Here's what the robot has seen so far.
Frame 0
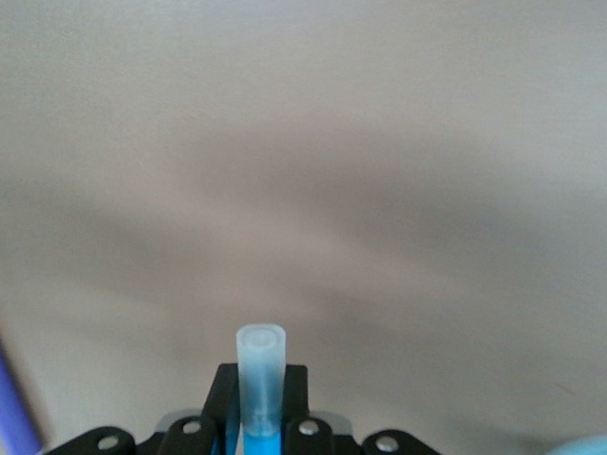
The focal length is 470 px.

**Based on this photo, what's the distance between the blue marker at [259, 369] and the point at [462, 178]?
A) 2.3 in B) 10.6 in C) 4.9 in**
C) 4.9 in

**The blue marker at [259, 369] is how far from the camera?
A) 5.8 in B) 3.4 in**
A) 5.8 in

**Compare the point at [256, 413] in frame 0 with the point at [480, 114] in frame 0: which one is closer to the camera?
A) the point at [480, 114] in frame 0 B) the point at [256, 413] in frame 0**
B) the point at [256, 413] in frame 0

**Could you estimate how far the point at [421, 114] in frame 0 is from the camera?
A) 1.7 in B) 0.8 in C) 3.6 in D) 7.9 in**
D) 7.9 in

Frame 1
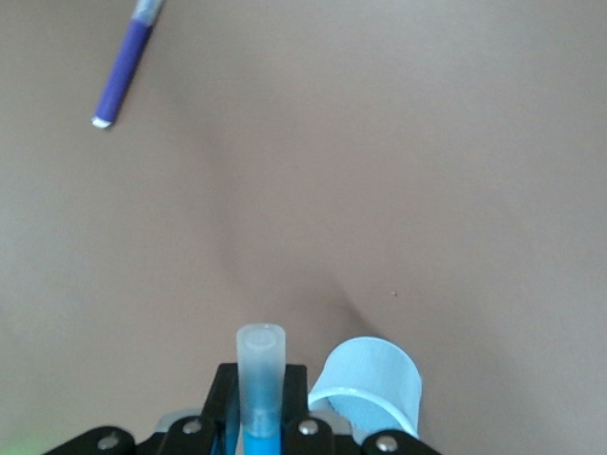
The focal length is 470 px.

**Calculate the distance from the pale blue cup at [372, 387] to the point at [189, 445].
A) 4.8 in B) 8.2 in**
B) 8.2 in

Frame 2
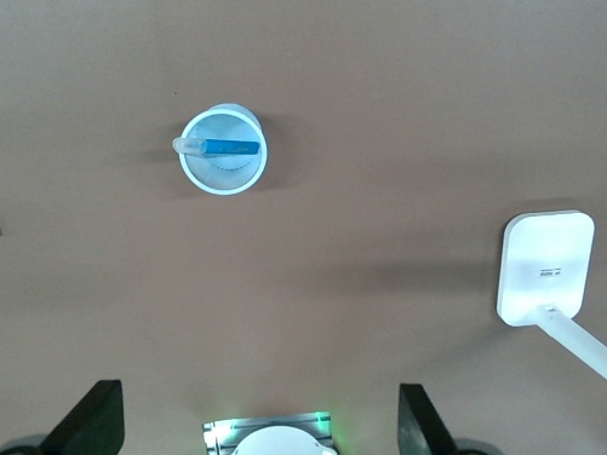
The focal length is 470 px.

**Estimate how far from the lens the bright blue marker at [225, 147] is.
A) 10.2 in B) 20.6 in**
B) 20.6 in

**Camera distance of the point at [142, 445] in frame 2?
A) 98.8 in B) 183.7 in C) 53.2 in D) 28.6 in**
D) 28.6 in

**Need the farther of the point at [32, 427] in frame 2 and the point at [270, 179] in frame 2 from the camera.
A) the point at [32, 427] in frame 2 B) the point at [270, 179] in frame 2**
A) the point at [32, 427] in frame 2

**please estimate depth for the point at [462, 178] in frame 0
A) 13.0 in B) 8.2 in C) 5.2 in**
B) 8.2 in

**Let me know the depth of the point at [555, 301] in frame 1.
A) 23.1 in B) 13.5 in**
B) 13.5 in

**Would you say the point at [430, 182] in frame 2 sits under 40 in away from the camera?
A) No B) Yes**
B) Yes

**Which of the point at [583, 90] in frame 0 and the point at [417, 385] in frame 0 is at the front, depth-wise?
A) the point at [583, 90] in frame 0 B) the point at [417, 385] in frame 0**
A) the point at [583, 90] in frame 0

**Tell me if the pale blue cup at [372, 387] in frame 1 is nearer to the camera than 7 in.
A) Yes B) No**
B) No

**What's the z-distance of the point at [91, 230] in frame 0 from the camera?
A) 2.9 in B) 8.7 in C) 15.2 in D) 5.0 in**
B) 8.7 in

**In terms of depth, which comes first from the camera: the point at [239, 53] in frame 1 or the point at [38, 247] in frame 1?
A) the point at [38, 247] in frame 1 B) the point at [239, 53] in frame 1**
B) the point at [239, 53] in frame 1

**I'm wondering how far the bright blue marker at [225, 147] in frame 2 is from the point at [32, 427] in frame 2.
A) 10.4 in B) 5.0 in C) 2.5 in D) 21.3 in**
D) 21.3 in

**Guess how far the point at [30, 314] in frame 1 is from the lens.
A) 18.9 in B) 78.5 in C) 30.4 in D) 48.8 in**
A) 18.9 in

